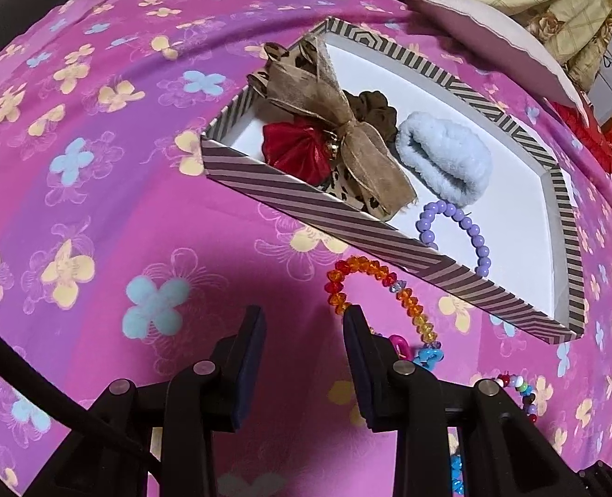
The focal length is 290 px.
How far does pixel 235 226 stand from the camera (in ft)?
0.532

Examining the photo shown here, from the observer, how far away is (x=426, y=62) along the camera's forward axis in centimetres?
23.8

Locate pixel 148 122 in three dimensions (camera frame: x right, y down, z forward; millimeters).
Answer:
(-117, -93, 175)

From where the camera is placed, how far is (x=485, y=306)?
0.564 ft

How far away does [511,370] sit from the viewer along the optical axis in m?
0.167

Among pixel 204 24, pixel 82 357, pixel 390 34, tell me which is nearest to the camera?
pixel 82 357

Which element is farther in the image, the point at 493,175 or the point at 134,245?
the point at 493,175

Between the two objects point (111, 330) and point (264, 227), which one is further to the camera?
point (264, 227)

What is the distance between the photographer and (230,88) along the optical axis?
206 mm

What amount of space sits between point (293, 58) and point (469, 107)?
0.231m

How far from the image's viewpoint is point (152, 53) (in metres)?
0.188

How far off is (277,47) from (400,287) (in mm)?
166

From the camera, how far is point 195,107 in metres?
0.190

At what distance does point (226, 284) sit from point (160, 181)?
0.258ft

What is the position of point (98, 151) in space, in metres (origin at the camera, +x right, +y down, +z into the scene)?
(-0.148, -0.068, 0.156)

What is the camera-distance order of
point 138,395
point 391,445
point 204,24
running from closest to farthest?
point 138,395 → point 391,445 → point 204,24

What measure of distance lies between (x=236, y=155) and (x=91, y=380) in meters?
0.145

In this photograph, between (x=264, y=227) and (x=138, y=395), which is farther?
(x=264, y=227)

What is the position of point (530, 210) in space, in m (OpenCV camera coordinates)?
(0.244, -0.039, 0.241)

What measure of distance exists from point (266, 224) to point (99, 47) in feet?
0.987

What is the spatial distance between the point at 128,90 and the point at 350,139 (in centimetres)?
19.0

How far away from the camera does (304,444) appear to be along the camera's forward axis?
0.125 meters

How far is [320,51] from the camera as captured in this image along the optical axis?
0.130 metres
